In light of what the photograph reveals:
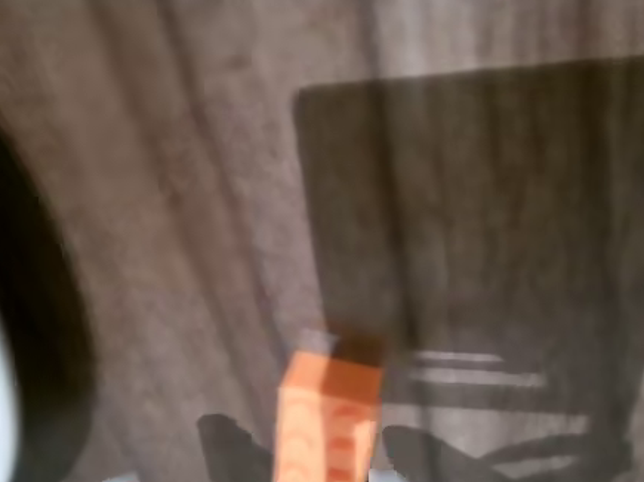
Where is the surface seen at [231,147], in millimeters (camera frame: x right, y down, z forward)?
(-16, -16, 90)

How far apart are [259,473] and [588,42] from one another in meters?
0.111

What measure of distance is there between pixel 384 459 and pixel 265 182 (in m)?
0.066

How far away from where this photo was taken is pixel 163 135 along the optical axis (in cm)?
9.3

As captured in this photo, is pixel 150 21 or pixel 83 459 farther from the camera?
pixel 83 459

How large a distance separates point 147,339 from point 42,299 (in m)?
0.027

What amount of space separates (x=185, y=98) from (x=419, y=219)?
4.4cm

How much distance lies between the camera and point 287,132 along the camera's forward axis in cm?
8.7

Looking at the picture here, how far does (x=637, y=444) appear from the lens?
0.305 ft

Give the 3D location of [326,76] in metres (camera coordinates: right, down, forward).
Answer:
(0.001, -0.025, 0.081)

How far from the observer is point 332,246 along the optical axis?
93 millimetres

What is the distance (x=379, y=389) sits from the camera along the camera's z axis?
0.103m

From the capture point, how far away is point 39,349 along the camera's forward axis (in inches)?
4.92

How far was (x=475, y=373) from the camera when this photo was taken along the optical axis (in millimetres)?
96

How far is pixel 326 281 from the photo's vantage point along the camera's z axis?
0.096 metres

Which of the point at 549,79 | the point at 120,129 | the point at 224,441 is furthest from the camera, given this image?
the point at 224,441

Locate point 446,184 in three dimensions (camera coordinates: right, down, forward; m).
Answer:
(0.020, -0.009, 0.083)

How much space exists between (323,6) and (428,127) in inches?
0.90

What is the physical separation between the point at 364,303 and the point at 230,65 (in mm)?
47

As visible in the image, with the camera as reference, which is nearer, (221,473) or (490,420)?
(490,420)

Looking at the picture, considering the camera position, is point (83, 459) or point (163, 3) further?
point (83, 459)

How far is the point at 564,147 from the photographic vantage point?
0.077 meters

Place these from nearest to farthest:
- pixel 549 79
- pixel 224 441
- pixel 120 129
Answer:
1. pixel 549 79
2. pixel 120 129
3. pixel 224 441
